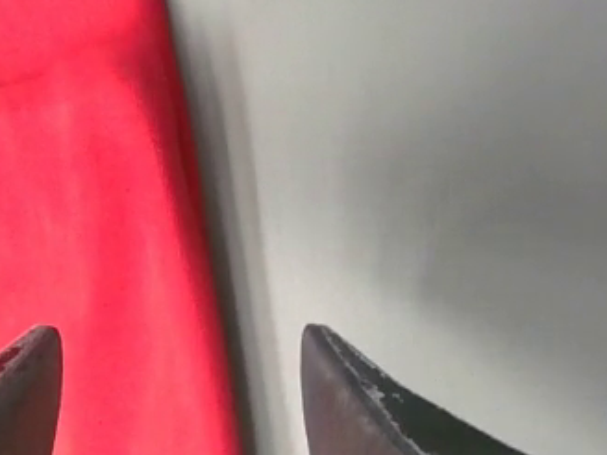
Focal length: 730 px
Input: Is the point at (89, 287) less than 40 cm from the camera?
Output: yes
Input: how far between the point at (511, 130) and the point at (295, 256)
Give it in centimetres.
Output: about 6.0 cm
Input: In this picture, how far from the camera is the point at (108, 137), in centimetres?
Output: about 17.6 cm
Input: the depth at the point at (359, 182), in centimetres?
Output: about 15.9 cm
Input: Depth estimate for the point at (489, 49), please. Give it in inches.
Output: about 5.3 in
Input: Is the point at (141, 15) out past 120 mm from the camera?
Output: yes
